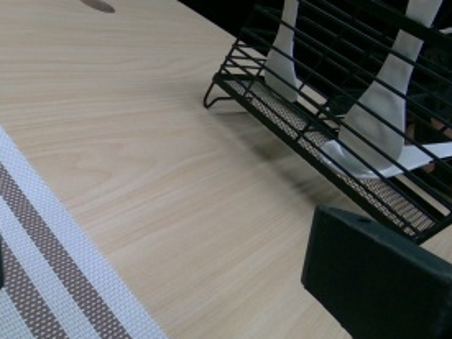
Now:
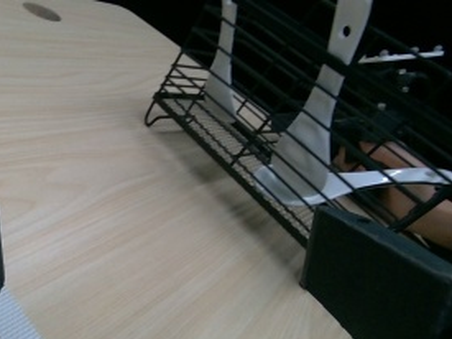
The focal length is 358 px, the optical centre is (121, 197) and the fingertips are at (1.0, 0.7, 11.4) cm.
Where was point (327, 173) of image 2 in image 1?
[403, 144]
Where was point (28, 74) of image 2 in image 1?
[92, 61]
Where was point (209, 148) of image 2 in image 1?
[272, 126]
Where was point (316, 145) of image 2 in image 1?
[391, 114]
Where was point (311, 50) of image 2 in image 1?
[386, 15]
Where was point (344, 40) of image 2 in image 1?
[424, 2]
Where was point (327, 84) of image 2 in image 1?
[404, 50]
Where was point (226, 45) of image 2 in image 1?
[289, 18]
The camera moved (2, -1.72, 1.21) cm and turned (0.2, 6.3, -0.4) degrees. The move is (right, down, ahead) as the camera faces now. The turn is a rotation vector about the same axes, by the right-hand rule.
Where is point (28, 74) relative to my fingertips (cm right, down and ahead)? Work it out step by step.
Same point in image 1: (92, 61)
Lens distortion: small
With the camera's turn undone = (92, 61) rotated by (-0.2, -6.3, 0.4) degrees = (53, 60)
Disparity in x = 53 − 28 = 25 px
Pixels from centre = 53 − 121 = -68 px
Depth = (focal length × move right − pixels from centre × move ahead) ÷ disparity = (358 × 2 − (-68) × 1.21) ÷ 25 = (716 − (-82.28)) ÷ 25 = 798.28 ÷ 25 = 31.9 cm
Right of the camera = (x − centre x) × depth ÷ focal length = (28 − 121) × 31.9 ÷ 358 = -8.3 cm
Down from the camera = (y − centre y) × depth ÷ focal length = (74 − 197) × 31.9 ÷ 358 = -11.0 cm
Offset = (right, down, depth) − fingertips = (-8.3, -11.0, 31.9) − (1.0, 0.7, 11.4) = (-9.3, -11.7, 20.5) cm
Would the fingertips close on that exact spot? no
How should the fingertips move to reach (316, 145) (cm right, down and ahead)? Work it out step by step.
Same point in image 1: (391, 114)
Lens distortion: small
With the camera's turn undone = (391, 114) rotated by (-0.2, -6.3, 0.4) degrees = (334, 123)
Disparity in y = 123 − 145 = -22 px
Pixels from centre = 123 − 197 = -74 px
Depth = (focal length × move down − pixels from centre × move ahead) ÷ disparity = (358 × (-1.72) − (-74) × 1.21) ÷ (-22) = (-615.76 − (-89.54)) ÷ (-22) = -526.22 ÷ (-22) = 23.9 cm
Right of the camera = (x − centre x) × depth ÷ focal length = (316 − 121) × 23.9 ÷ 358 = 13.0 cm
Down from the camera = (y − centre y) × depth ÷ focal length = (145 − 197) × 23.9 ÷ 358 = -3.5 cm
Offset = (right, down, depth) − fingertips = (13.0, -3.5, 23.9) − (1.0, 0.7, 11.4) = (12.0, -4.2, 12.5) cm
Would the fingertips close on that exact spot? no
